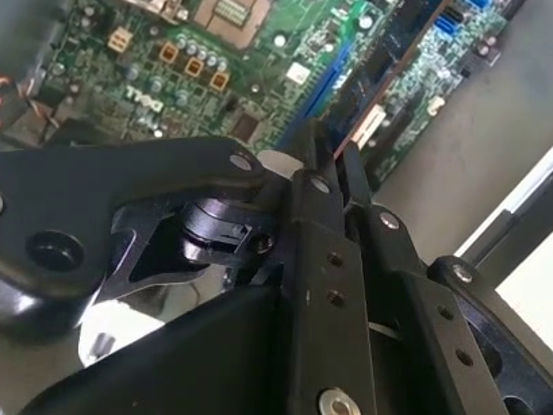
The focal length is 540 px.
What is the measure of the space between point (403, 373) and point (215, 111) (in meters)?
0.31

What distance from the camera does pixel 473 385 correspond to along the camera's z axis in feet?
0.24

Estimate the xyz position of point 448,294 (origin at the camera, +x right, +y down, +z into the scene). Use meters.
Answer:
(0.031, 0.016, 0.096)

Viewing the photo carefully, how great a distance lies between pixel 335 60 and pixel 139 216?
284 millimetres

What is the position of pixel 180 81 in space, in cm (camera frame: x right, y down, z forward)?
(-6.5, -8.5, 36.0)

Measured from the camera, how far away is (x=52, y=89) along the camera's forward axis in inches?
14.23

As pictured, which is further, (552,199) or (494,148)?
(494,148)

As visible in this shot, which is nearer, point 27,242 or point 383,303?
point 27,242

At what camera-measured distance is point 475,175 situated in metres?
0.31

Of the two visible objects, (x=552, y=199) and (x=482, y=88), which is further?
(x=482, y=88)

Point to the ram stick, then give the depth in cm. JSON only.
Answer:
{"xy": [422, 14], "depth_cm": 13.4}

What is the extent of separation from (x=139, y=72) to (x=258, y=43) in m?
0.08

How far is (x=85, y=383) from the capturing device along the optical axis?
0.208ft

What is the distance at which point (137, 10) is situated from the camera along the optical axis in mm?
334

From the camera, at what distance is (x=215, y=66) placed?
13.93 inches

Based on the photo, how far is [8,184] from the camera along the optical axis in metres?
0.08

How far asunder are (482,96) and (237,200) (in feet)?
0.89

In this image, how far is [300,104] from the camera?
1.213 feet
